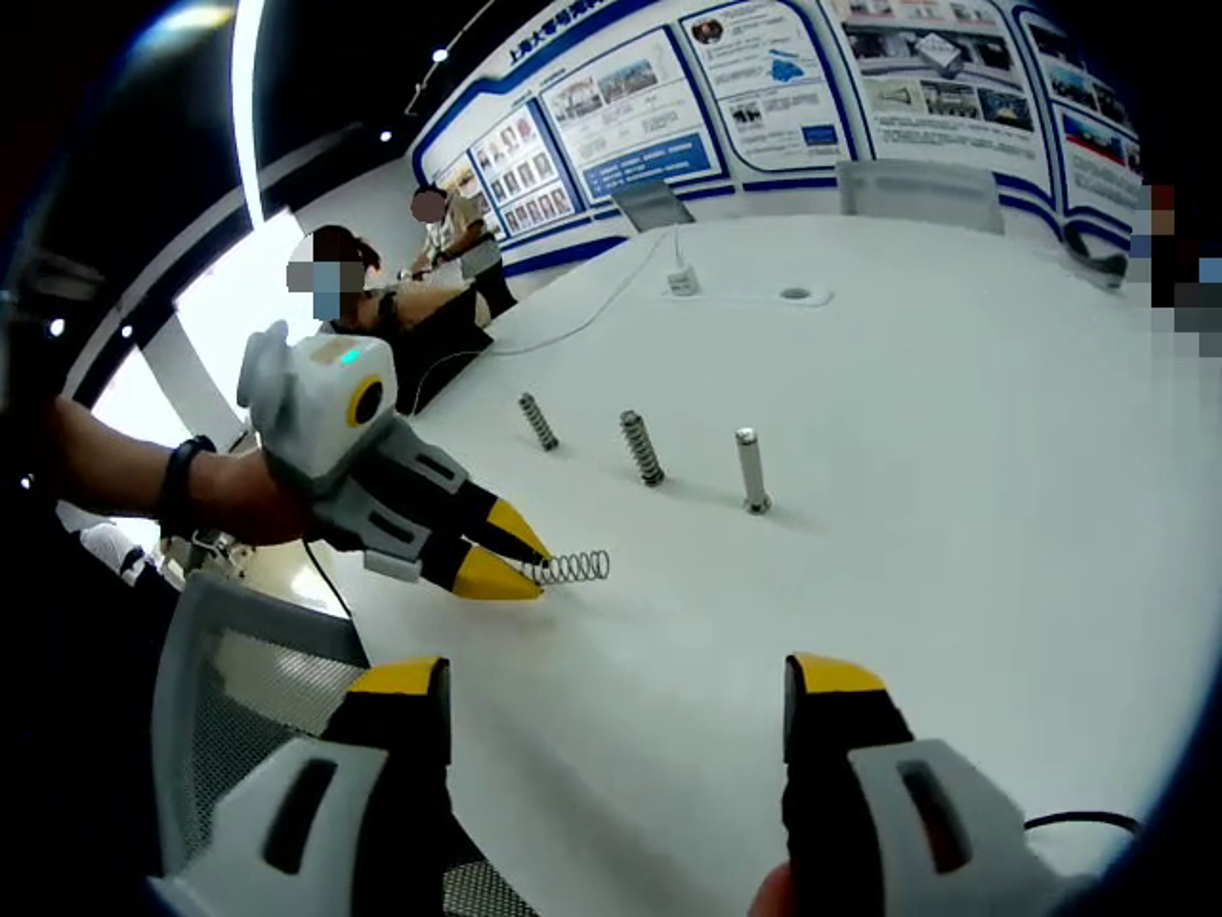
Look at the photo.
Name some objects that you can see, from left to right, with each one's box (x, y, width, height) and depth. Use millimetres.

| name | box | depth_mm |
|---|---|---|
| laptop | [393, 287, 100, 129] | 618 |
| metal spring on rod | [517, 394, 41, 57] | 352 |
| gray mesh chair | [611, 181, 84, 52] | 1747 |
| metal spring on rod | [621, 411, 43, 76] | 255 |
| white power adapter | [668, 266, 31, 30] | 520 |
| silver metal pin | [735, 428, 36, 86] | 230 |

